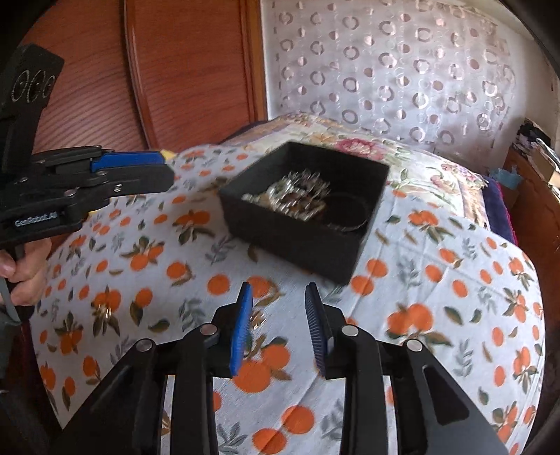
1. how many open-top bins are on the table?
just one
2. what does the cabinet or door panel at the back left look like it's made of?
It looks like reddish-brown wood.
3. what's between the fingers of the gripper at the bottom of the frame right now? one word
Nothing
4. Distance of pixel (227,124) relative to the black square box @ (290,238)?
It's about 115.6 cm.
